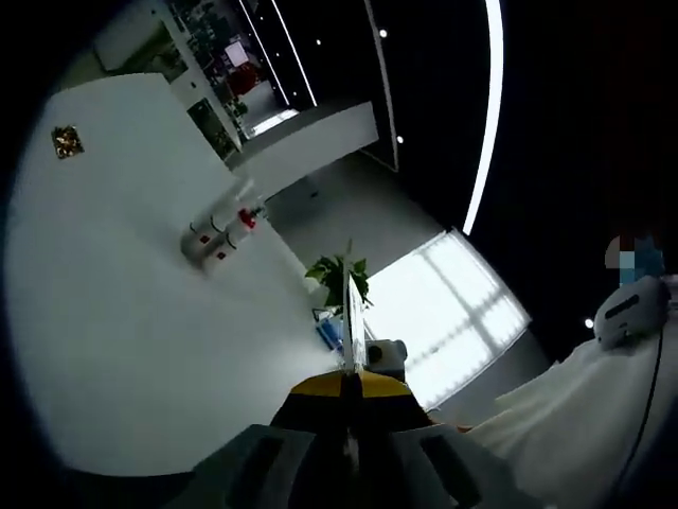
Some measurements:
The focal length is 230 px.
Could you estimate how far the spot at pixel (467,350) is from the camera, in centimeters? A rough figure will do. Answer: 214cm
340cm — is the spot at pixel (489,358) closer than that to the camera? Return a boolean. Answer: true
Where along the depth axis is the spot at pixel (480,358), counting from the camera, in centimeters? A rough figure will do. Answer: 206cm
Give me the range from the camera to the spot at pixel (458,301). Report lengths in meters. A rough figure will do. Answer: 2.42m
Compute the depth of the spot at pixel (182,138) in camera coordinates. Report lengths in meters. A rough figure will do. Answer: 0.48m
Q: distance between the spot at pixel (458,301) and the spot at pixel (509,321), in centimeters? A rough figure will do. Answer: 73cm
